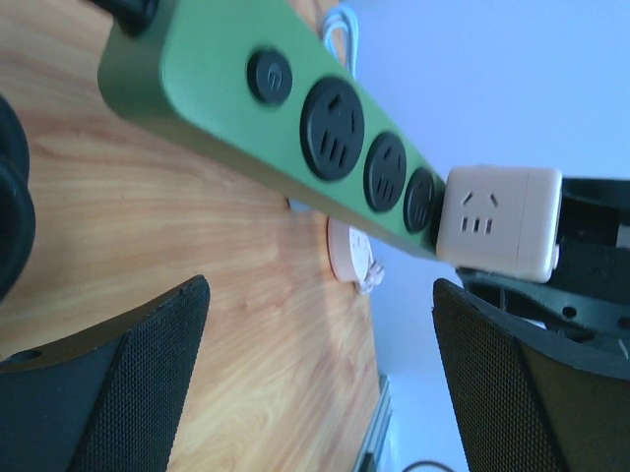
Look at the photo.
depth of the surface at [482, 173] 20.7 cm
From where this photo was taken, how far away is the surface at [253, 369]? 28.0 cm
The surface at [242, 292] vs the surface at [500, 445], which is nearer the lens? the surface at [500, 445]
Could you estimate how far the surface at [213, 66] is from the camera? 9.1 cm
